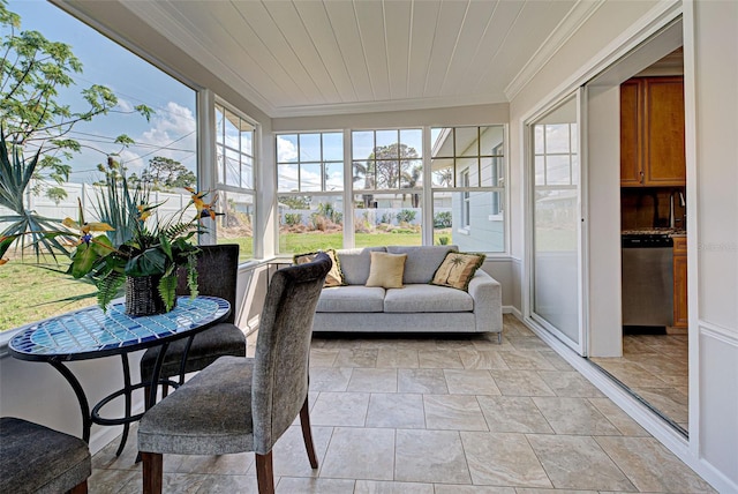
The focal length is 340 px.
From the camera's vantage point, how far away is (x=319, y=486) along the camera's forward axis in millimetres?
1489

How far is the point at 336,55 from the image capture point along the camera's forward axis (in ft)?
9.54

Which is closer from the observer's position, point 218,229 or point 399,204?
point 218,229

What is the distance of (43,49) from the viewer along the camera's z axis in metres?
1.64

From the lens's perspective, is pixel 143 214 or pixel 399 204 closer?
pixel 143 214

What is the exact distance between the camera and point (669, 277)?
3096mm

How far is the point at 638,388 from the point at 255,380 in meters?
2.42

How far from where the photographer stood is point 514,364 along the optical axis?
8.89ft

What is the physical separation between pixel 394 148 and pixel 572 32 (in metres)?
2.15

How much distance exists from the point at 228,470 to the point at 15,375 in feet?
3.23

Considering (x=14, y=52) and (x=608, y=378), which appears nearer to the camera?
(x=14, y=52)

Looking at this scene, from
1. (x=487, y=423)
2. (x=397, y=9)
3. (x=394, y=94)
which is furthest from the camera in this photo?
(x=394, y=94)

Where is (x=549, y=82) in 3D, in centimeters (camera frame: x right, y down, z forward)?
(158, -144, 296)

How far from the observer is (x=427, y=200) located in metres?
4.21

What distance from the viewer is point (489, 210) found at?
13.8ft

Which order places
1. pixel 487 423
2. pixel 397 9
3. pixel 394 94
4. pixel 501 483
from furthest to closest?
pixel 394 94 → pixel 397 9 → pixel 487 423 → pixel 501 483

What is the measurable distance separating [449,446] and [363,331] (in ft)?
5.60

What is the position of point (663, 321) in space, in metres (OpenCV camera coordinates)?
(2.73, 0.69, 3.14)

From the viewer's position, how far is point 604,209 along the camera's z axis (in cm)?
258

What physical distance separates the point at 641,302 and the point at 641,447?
1.92 metres

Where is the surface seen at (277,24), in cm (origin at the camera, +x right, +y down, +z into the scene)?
(-66, -160, 244)

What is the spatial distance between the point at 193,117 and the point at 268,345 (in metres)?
2.46

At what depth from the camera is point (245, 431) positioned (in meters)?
1.14
